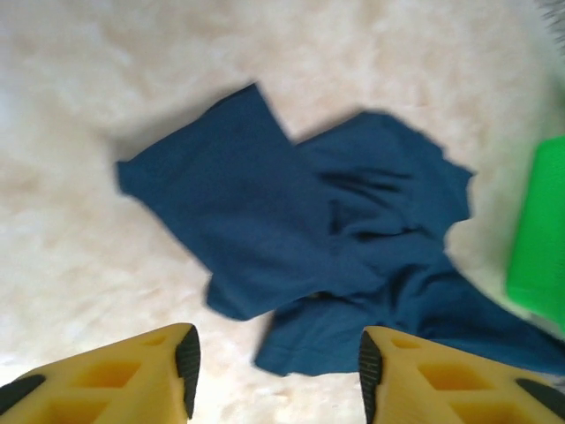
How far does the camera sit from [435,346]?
0.078 metres

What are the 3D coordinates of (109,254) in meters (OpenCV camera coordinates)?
(-0.114, 0.027, 0.236)

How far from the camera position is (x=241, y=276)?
0.913ft

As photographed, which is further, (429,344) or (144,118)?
(144,118)

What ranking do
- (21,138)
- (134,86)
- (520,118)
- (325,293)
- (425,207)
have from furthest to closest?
(520,118) > (425,207) > (325,293) > (134,86) > (21,138)

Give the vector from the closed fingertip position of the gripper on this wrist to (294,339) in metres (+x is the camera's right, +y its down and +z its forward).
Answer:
(0.016, 0.083, 0.233)

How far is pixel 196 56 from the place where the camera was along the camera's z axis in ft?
0.858

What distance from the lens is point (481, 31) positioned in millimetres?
499

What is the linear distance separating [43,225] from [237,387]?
0.201 meters

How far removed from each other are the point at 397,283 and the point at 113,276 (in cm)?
28.1

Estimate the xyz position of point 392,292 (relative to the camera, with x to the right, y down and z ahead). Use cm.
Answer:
(12.5, 8.4, 37.4)

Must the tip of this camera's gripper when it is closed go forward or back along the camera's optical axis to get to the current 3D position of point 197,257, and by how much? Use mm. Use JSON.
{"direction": "forward", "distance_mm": 155}

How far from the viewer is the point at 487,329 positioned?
1.253 ft

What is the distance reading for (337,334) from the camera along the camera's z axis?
348 mm

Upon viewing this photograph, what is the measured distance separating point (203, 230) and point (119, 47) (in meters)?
0.137

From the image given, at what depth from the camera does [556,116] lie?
27.01 inches

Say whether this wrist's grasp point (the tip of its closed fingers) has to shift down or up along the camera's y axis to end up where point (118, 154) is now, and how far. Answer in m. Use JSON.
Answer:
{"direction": "up", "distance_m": 0.076}

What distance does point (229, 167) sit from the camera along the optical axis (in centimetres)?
27.5

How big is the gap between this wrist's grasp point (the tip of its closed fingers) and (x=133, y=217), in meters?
0.184

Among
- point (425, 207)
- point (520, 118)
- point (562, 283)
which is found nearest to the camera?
point (425, 207)

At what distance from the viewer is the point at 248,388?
1.011 feet

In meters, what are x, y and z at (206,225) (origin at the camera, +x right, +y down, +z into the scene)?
(-0.052, 0.008, 0.259)

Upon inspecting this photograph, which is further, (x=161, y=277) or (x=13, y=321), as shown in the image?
(x=161, y=277)

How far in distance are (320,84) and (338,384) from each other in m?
0.313

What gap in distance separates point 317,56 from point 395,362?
0.315 meters

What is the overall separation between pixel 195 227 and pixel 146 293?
0.195 ft

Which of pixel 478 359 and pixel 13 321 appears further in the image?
pixel 13 321
